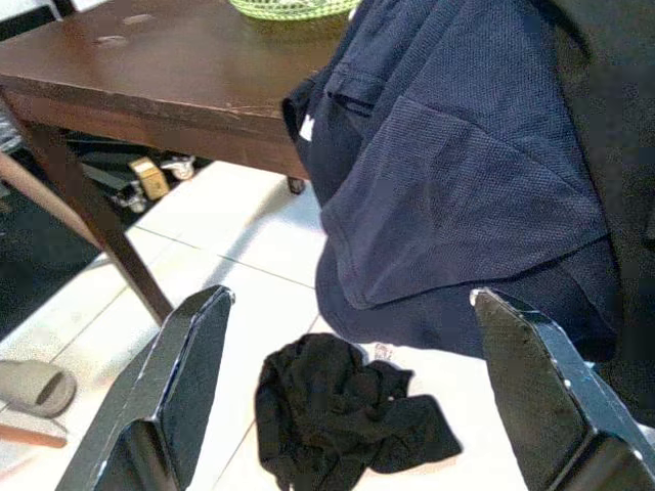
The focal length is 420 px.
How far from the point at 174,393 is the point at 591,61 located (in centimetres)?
17.3

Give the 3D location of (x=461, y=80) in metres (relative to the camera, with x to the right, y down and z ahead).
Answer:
(0.053, -0.067, 0.173)

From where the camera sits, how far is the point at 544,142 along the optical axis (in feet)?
0.527

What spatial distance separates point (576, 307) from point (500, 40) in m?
0.116

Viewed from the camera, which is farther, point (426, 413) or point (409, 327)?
point (426, 413)

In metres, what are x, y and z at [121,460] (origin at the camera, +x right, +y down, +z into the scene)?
(-0.033, 0.034, 0.064)

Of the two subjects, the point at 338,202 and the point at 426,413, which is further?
the point at 426,413

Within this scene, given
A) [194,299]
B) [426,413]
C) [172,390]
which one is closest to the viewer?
[172,390]

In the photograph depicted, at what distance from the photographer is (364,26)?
22.2 cm

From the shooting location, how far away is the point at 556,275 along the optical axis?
177 millimetres

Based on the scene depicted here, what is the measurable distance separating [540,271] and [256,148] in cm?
27.8

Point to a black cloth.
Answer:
(343, 410)

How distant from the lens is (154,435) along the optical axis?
0.221 ft

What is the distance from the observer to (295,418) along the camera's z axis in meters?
0.821

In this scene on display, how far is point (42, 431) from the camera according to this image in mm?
851

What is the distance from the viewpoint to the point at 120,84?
0.459 metres

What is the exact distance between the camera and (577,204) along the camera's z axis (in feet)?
0.519

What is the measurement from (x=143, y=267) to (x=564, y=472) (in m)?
0.872
